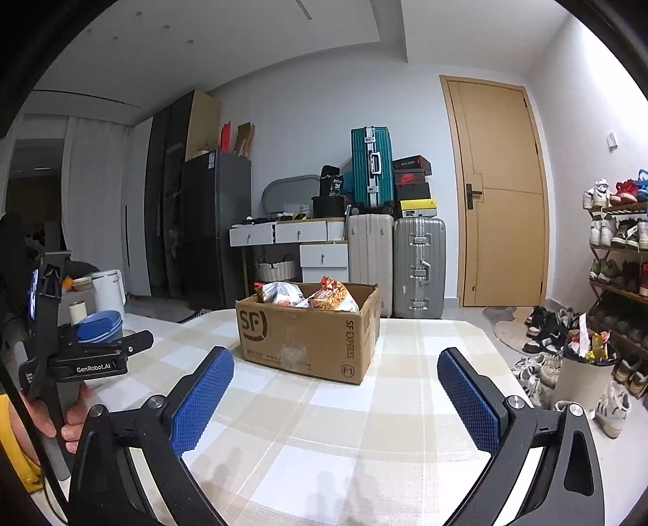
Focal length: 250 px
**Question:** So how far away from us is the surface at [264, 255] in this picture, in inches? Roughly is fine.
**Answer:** 84 inches, roughly.

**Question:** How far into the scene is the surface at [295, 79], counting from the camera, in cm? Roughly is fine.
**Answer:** 208 centimetres, roughly.

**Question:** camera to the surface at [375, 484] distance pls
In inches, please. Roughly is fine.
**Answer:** Depth: 7 inches.

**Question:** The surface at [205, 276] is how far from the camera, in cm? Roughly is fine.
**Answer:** Around 218 centimetres.

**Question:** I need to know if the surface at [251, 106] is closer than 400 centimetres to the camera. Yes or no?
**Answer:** Yes

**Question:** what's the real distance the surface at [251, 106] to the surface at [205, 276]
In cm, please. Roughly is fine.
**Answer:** I get 201 centimetres.

